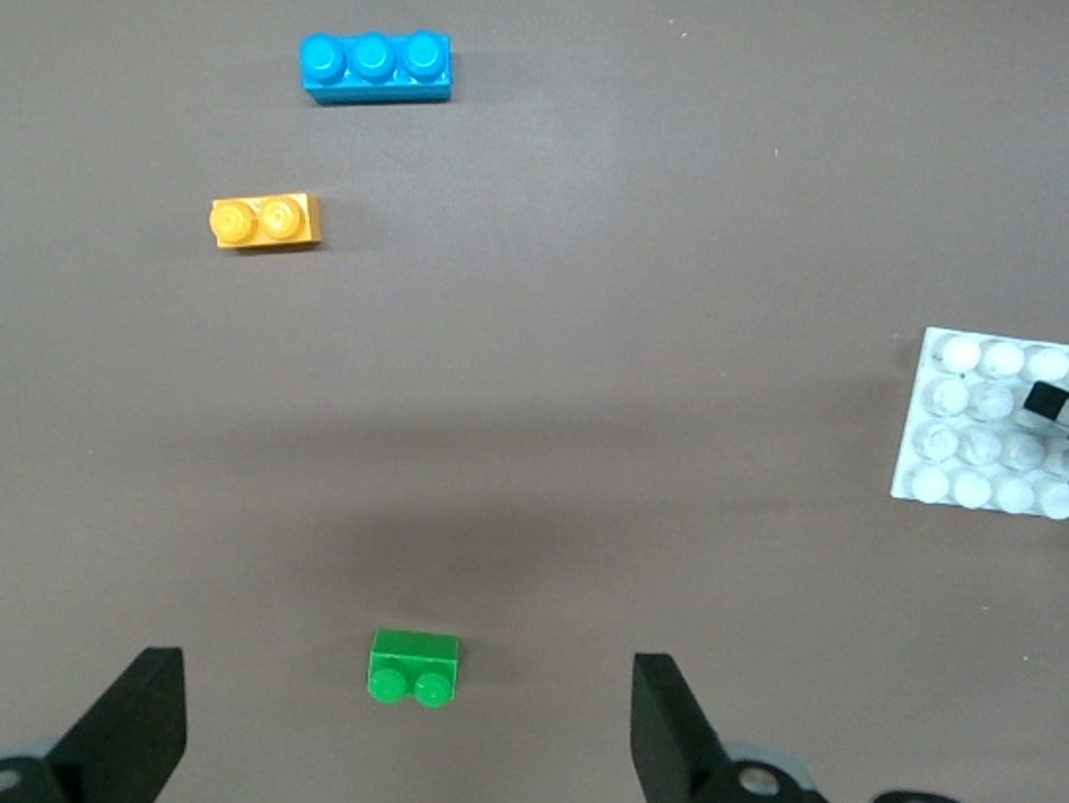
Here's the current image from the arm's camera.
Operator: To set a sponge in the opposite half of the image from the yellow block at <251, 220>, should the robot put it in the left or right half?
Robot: right
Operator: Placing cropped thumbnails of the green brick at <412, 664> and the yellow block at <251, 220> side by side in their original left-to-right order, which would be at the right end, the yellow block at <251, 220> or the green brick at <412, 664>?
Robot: the green brick
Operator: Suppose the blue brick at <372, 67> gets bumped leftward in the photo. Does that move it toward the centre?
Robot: no
